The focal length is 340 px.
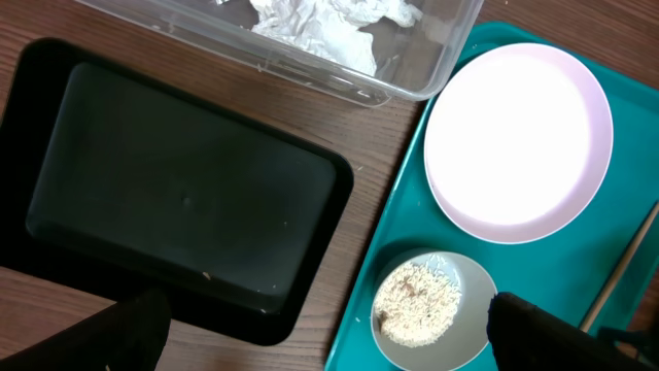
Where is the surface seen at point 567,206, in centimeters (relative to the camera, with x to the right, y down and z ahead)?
(23.9, 2.0, 33.4)

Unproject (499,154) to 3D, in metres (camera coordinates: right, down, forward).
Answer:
(0.166, -0.032, 0.328)

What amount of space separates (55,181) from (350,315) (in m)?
0.30

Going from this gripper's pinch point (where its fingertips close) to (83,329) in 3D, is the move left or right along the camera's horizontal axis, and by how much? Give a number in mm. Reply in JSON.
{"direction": "left", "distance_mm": 49}

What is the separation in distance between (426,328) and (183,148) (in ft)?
0.96

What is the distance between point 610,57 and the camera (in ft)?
1.09

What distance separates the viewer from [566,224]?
33.0 cm

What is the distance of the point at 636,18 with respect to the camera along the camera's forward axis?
0.33m

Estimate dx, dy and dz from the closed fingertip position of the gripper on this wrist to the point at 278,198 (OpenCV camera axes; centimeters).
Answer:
(-4.9, -2.2, 22.4)

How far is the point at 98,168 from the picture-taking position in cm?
29.9

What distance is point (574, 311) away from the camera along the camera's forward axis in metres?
0.37

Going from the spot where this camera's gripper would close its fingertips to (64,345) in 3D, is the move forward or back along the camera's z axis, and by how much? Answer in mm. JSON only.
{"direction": "back", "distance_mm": 35}

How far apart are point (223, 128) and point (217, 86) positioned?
38 millimetres

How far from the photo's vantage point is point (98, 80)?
286mm

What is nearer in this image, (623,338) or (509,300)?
(509,300)

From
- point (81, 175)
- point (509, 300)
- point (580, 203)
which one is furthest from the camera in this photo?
point (580, 203)

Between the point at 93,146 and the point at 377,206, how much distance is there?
0.873 feet

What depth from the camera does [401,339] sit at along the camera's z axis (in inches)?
13.06

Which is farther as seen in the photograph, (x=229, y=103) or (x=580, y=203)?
(x=580, y=203)

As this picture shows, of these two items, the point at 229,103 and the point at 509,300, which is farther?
the point at 229,103

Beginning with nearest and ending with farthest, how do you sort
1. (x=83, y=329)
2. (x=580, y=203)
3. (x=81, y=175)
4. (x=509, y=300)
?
1. (x=83, y=329)
2. (x=509, y=300)
3. (x=81, y=175)
4. (x=580, y=203)

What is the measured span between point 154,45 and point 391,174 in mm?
243

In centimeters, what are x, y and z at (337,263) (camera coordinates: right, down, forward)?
(0.6, 7.7, 33.7)

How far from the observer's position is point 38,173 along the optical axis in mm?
293

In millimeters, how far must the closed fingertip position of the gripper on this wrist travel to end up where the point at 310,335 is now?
280

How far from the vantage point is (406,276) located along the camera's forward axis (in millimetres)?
329

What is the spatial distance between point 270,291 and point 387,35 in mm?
267
